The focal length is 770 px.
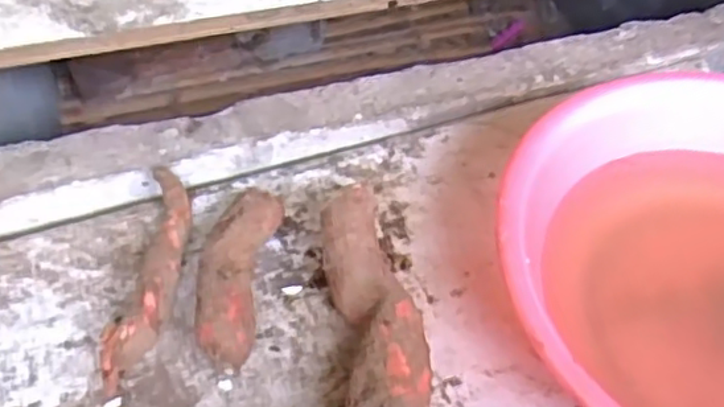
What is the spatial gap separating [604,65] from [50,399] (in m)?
0.664

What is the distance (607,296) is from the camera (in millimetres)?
657

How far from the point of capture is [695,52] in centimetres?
90.2

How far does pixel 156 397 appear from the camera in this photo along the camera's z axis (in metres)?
0.615

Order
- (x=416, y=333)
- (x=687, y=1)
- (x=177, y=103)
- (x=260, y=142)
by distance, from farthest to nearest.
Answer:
(x=177, y=103) → (x=687, y=1) → (x=260, y=142) → (x=416, y=333)

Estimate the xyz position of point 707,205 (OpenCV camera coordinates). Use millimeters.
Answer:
(319, 2, 704)

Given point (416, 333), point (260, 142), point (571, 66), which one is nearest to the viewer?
point (416, 333)

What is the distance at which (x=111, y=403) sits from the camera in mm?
607

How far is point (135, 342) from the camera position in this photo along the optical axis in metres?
0.616

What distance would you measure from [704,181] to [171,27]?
0.580 m

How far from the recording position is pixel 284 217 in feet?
2.425

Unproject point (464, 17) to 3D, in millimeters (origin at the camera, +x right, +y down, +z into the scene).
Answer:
(251, -454, 1877)

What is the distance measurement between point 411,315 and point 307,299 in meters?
0.111

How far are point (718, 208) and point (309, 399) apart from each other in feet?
1.348

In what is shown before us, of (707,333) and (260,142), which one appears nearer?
(707,333)

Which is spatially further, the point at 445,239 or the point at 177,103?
the point at 177,103

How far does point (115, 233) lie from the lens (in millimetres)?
722

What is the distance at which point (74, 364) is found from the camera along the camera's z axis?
0.631 m

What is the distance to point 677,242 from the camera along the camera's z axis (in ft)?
2.258

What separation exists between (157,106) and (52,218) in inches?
34.86

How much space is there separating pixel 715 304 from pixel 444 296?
0.235 meters

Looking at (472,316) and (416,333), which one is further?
(472,316)

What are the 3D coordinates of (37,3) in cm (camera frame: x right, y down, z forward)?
(-36.1, -22.3, 86.5)
